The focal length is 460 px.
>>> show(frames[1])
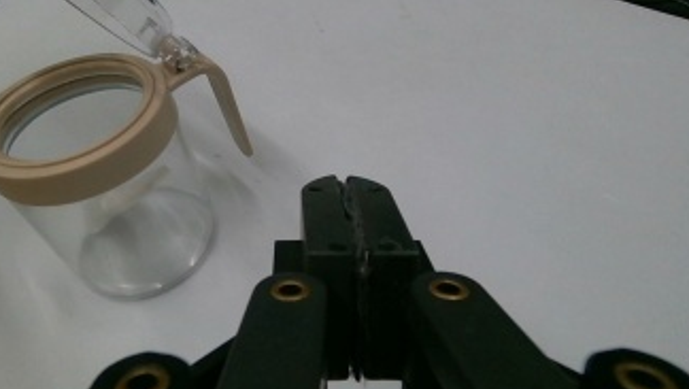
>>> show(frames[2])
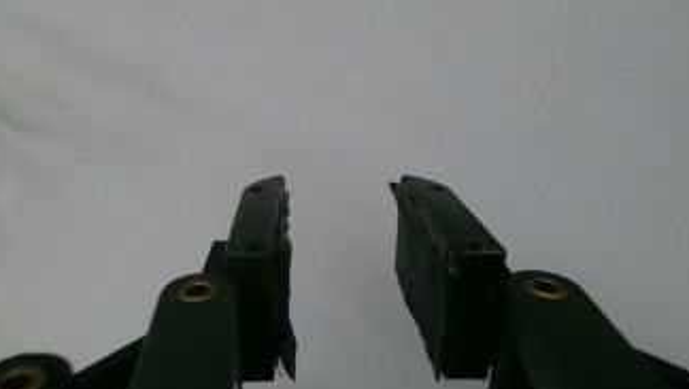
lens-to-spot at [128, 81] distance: 241 mm
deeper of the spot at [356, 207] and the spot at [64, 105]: The spot at [64, 105]
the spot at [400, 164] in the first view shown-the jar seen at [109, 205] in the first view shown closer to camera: The jar seen at [109, 205] in the first view shown
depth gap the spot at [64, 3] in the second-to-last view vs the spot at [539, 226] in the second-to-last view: 195 mm
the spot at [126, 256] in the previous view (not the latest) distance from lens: 198 mm
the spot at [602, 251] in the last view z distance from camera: 185 mm
